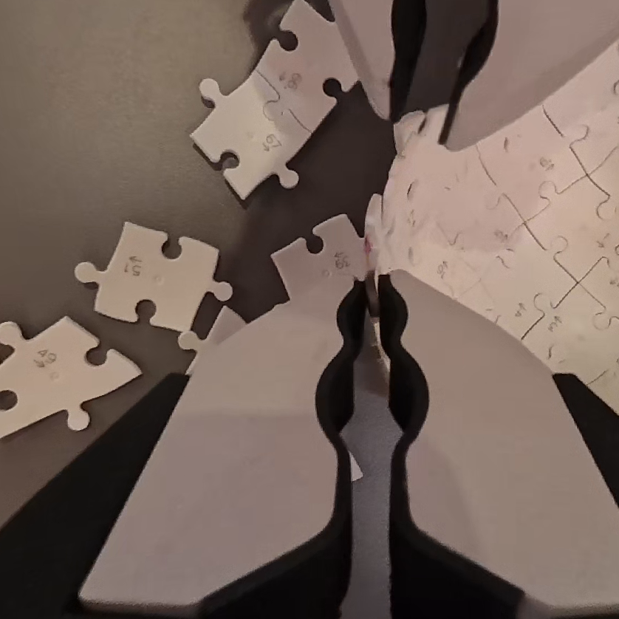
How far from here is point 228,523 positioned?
0.072m

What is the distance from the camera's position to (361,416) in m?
0.192

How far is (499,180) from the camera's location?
6.89 inches

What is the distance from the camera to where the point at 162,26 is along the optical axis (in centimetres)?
17.9

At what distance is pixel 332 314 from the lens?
110mm

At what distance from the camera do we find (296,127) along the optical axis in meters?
0.184

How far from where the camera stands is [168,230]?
0.595 feet

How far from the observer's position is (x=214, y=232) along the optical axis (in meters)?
0.183
